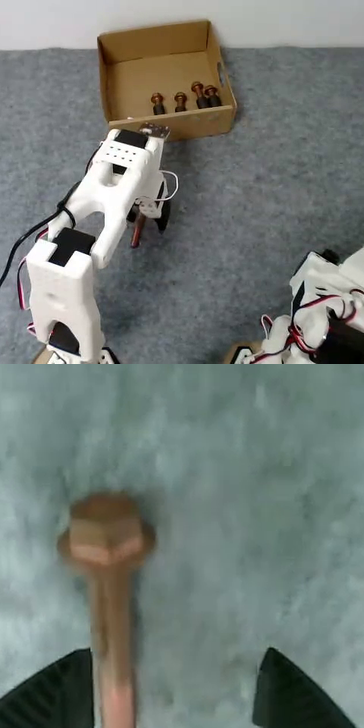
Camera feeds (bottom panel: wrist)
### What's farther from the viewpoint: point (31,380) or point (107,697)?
point (107,697)

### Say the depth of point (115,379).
10.3 cm

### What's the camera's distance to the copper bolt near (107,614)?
12.0 cm

